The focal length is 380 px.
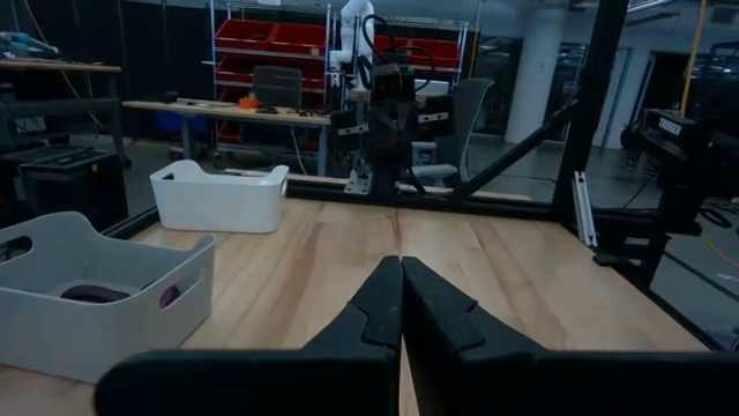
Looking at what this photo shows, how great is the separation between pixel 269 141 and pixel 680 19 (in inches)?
202.41

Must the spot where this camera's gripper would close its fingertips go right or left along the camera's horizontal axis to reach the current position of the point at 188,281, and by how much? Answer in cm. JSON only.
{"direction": "left", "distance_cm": 17.5}

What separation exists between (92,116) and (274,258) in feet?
13.349

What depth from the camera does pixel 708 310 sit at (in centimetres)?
213.5

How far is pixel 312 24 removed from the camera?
3716mm

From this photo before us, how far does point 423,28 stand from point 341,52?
2215 mm

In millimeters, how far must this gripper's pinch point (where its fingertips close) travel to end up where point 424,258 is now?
447

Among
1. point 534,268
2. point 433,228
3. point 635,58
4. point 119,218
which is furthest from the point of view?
point 635,58

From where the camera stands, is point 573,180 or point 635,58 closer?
point 573,180

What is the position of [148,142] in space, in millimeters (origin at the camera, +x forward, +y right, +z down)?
(4411, -2662, -827)

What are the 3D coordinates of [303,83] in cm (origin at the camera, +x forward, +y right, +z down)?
(353.9, -65.7, -121.7)

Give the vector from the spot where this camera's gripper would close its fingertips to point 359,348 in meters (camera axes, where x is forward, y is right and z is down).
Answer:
(-0.051, -0.012, 0.002)

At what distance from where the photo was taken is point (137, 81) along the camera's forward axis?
3.609m

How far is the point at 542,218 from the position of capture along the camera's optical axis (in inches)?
29.70

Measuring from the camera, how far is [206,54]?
11.972 ft

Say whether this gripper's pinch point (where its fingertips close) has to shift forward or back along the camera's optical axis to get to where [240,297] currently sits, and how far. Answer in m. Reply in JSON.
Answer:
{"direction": "forward", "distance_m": 0.309}

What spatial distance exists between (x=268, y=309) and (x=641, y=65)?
584.5 cm

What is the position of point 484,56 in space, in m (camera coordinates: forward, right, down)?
(4.668, 1.404, -1.958)

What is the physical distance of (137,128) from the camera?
13.303 ft

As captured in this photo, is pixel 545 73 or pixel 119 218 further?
pixel 545 73

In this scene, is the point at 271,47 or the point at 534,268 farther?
the point at 271,47

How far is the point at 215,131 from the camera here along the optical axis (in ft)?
11.931

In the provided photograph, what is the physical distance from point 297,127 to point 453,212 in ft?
9.715

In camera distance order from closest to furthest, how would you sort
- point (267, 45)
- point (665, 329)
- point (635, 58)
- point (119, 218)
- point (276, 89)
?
point (665, 329), point (119, 218), point (276, 89), point (267, 45), point (635, 58)

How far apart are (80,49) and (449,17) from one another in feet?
12.627

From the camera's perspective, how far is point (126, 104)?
3.029m

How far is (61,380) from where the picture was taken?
291 mm
